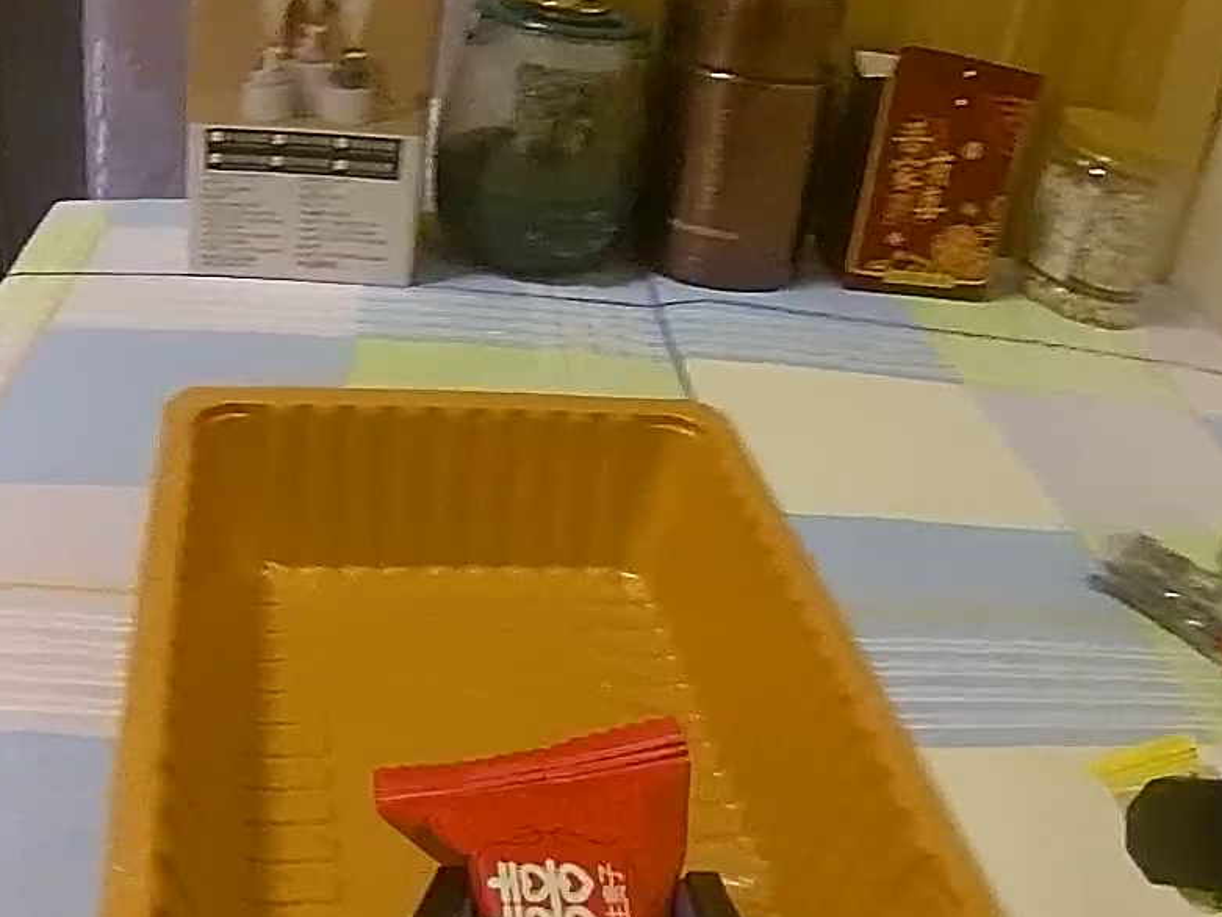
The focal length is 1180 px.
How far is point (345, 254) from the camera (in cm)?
63.5
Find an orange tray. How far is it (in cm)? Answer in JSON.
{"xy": [374, 578], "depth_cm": 44.5}
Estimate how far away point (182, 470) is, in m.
0.370
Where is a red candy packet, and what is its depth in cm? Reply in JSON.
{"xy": [565, 839], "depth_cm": 15.6}
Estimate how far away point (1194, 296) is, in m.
0.830
